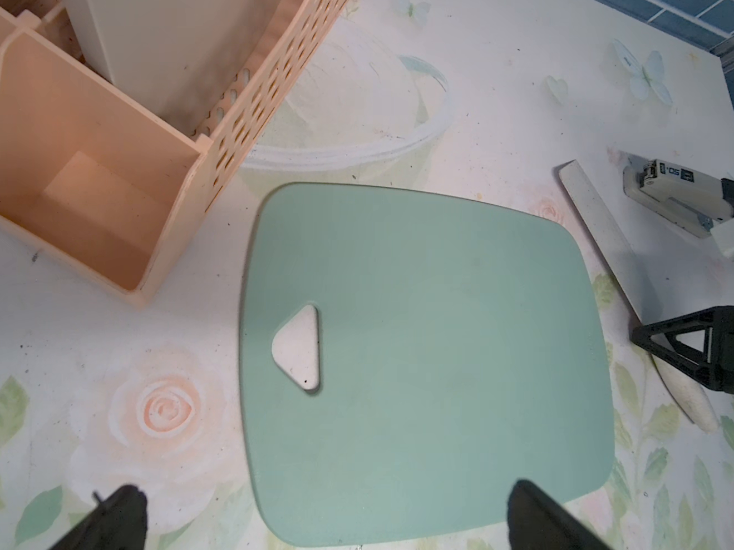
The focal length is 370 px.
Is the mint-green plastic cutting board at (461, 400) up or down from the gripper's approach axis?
down
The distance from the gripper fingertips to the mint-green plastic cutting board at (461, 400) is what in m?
~0.232 m
